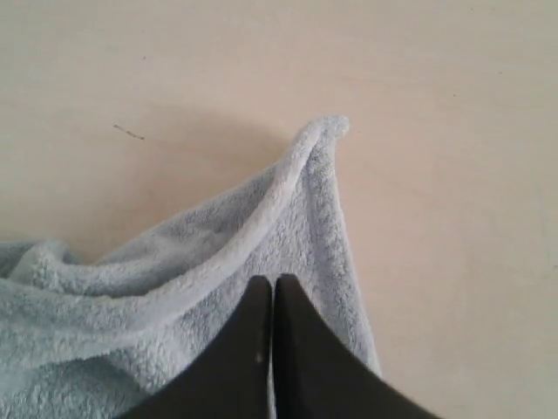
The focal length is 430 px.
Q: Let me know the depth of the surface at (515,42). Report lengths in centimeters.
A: Roughly 35.7 cm
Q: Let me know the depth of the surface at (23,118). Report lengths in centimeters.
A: Roughly 27.8 cm
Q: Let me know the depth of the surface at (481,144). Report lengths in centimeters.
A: Roughly 31.2 cm
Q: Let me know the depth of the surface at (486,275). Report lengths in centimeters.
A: Roughly 27.2 cm
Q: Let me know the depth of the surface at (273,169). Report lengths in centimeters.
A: Roughly 27.4 cm
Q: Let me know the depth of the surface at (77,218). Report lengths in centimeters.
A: Roughly 25.6 cm
